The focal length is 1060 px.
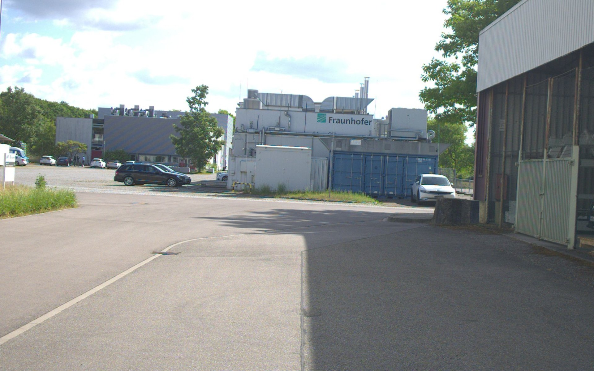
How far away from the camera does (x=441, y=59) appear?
42.0m

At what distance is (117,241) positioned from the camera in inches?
817

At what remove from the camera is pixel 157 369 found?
7.95 m

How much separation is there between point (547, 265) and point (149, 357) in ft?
35.8

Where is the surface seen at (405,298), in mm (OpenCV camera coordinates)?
(1328, 1401, 12751)

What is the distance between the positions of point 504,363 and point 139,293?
5.63 meters

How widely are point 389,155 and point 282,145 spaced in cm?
857

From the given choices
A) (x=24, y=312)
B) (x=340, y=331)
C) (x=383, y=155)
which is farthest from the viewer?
(x=383, y=155)

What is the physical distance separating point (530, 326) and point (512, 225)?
1805 centimetres

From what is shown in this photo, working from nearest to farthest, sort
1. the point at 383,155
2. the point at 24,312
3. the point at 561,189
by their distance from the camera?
1. the point at 24,312
2. the point at 561,189
3. the point at 383,155

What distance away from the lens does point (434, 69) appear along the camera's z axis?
137 ft

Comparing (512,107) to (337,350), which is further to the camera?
(512,107)

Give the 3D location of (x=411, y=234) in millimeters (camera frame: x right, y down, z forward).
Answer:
(2844, 1283, 25903)

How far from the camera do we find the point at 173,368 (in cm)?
806

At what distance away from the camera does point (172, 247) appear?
66.3ft

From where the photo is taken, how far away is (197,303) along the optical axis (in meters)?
12.0

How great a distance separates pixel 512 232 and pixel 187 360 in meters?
19.4

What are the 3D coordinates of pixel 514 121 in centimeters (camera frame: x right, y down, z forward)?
(647, -176, 3119)

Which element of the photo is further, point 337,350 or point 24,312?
point 24,312

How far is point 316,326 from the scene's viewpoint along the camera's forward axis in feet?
33.8

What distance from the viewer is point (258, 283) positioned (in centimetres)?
1430

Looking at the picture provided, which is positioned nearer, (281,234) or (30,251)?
(30,251)

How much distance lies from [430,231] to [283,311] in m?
16.4
